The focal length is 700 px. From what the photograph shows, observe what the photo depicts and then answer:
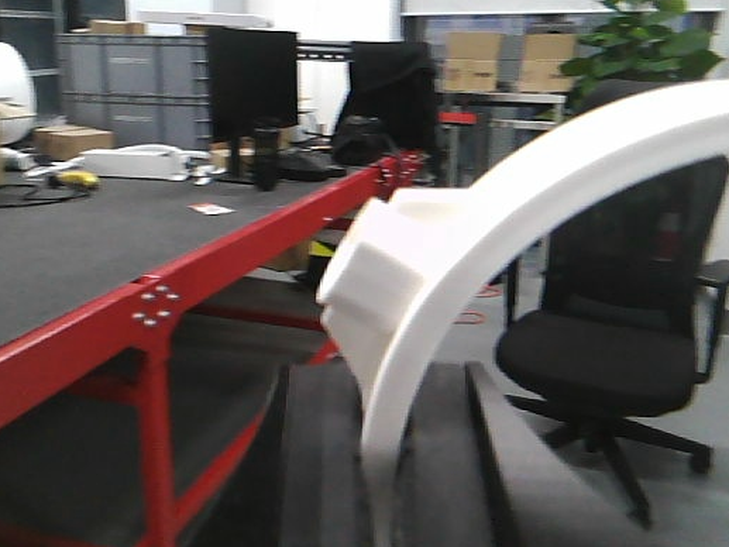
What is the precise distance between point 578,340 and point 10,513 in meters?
2.02

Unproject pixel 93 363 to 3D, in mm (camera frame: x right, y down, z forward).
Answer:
(-381, 125, 1006)

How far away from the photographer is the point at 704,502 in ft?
8.31

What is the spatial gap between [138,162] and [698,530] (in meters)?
2.13

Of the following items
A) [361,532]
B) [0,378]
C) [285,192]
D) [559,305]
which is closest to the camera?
[361,532]

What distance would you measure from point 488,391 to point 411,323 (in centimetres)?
2.4

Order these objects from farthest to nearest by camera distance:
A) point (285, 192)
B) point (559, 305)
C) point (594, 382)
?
1. point (559, 305)
2. point (594, 382)
3. point (285, 192)

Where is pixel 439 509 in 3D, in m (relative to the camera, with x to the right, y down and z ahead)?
(0.009, 0.028, 0.084)

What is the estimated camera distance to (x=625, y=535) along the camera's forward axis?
0.07 meters

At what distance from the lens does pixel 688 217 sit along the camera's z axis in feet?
7.92

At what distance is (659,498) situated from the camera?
2.56m

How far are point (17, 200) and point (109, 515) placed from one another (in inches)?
54.73

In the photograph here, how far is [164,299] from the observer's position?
1.08 metres

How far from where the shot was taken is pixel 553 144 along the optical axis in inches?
3.84

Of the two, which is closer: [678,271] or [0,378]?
[0,378]

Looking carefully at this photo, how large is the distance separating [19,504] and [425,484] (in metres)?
2.78

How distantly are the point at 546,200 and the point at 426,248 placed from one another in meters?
0.02

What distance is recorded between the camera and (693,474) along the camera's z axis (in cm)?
270.0

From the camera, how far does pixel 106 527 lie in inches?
92.68

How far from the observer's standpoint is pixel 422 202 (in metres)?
0.12

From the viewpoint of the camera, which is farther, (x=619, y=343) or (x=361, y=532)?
(x=619, y=343)

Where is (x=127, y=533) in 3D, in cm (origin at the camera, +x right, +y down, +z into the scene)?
(-75.6, 83.0, 232.7)

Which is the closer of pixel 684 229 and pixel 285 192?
pixel 285 192
